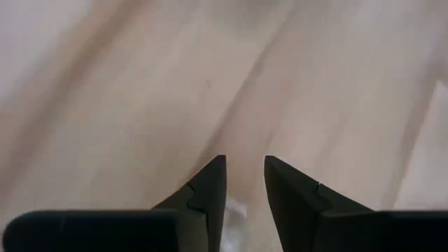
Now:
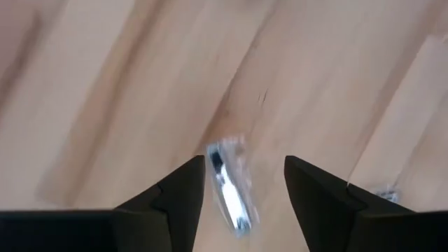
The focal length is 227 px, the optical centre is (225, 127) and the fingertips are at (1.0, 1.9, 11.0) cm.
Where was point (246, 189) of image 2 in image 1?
out of view
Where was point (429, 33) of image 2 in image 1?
[439, 80]
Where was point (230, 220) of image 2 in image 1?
out of view
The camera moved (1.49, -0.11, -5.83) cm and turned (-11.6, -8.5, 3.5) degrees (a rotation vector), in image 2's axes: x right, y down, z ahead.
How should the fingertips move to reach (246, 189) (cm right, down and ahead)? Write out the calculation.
In image 1: out of view, so can't triangulate
Depth by eye ≈ 19.7 cm
Right of the camera = (x - centre x) * depth / focal length = (246 - 225) * 19.7 / 227 = 1.8 cm
Down from the camera = (y - centre y) * depth / focal length = (189 - 127) * 19.7 / 227 = 5.4 cm
Offset = (right, down, depth) - fingertips = (1.8, 5.4, 19.7) - (1.0, 1.9, 11.0) = (0.8, 3.5, 8.7) cm
Between the fingers? no
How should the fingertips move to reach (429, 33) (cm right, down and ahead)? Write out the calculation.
In image 1: (439, 80)
Lens distortion: small
Corrected for the turn = (439, 80) rotated by (11.6, 8.5, -3.5) degrees = (531, -3)
Parallax in x = 531 - 429 = 102 px
Pixels from centre = 531 - 225 = 306 px
Depth = (focal length * move right - pixels from centre * move ahead) / parallax = (227 * 1.49 - 306 * (-5.83)) / 102 = (338.23 - (-1783.98)) / 102 = 2122.21 / 102 = 20.8 cm
Right of the camera ≈ 18.9 cm
Down from the camera ≈ -8.7 cm
Offset = (right, down, depth) - fingertips = (18.9, -8.7, 20.8) - (1.0, 1.9, 11.0) = (17.9, -10.6, 9.8) cm
Between the fingers? no
